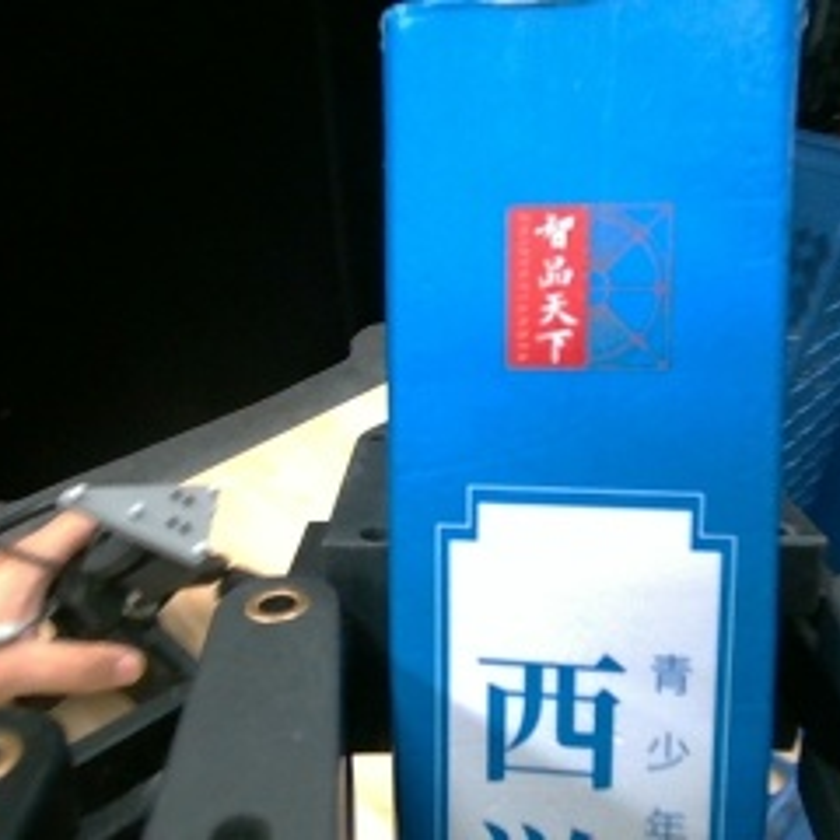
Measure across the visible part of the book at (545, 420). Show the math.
Real size ≈ 3.4 cm
Endpoints: (390, 420), (778, 420)
Size in the image = 778 − 390 = 388 px
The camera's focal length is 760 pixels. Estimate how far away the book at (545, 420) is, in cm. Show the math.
Distance from the camera = focal length × real size / size in the image = 760 × 3.4 / 388 = 6.7 cm
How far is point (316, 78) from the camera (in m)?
1.429
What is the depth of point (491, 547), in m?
0.070
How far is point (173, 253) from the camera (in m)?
1.376
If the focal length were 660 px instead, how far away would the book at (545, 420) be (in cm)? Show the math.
Distance from the camera = focal length × real size / size in the image = 660 × 3.4 / 388 = 5.8 cm
